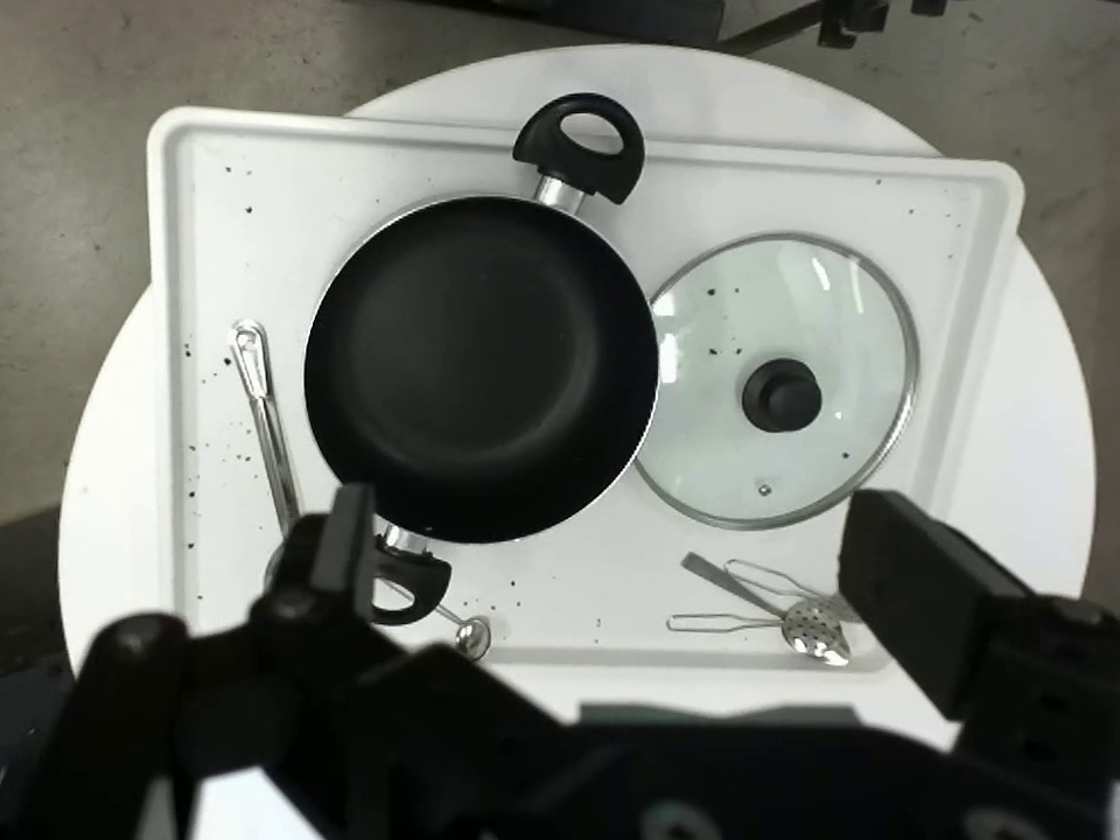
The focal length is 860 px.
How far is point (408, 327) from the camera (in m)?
0.683
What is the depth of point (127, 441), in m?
0.718
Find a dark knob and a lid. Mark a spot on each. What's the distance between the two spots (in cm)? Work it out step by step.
Dark knob: pixel (782, 392), depth ~ 67.8 cm
Lid: pixel (782, 313), depth ~ 69.0 cm
Offset in the image plane ~ 6.5 cm
Depth offset = 69.0 - 67.8 = 1.2 cm
Total distance = sqrt(offset in the image plane**2 + depth offset**2) = sqrt(6.5**2 + 1.2**2) = 6.6 cm
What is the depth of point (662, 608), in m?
0.764
